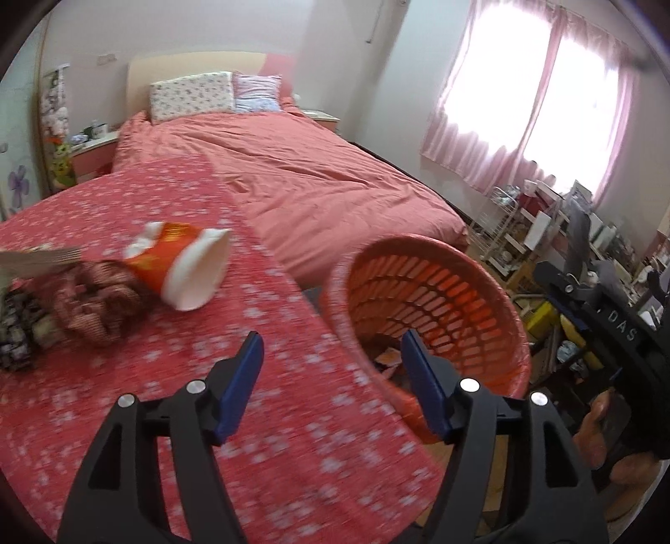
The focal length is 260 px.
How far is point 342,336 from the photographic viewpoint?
0.671 feet

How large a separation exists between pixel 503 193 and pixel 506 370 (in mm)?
1750

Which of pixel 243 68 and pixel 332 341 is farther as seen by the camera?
pixel 243 68

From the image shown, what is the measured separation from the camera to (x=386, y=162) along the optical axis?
2.62 meters

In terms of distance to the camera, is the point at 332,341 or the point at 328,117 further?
the point at 328,117

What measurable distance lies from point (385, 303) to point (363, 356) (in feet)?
0.75

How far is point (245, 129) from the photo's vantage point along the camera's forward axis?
1.30m

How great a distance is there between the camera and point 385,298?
40.6 cm

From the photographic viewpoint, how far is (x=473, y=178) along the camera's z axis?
1863 mm

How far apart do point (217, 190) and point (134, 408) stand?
0.31 meters

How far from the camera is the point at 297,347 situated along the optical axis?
179 millimetres

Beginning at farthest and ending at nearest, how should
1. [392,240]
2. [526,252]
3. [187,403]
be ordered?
[526,252]
[392,240]
[187,403]

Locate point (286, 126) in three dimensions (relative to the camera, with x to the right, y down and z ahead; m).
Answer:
(-0.311, -0.958, 1.454)

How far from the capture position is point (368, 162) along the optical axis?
1269 millimetres

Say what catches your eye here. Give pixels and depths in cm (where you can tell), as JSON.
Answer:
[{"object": "bed", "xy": [318, 179], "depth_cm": 96.6}, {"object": "dark patterned scrap", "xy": [16, 334]}, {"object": "bunched reddish-brown wrapper", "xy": [96, 301]}, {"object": "orange basket", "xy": [440, 268], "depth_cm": 36.1}]

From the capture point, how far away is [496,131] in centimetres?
158.2

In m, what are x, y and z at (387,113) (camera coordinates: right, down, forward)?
(0.582, -1.757, 2.370)

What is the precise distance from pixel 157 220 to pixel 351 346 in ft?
0.81
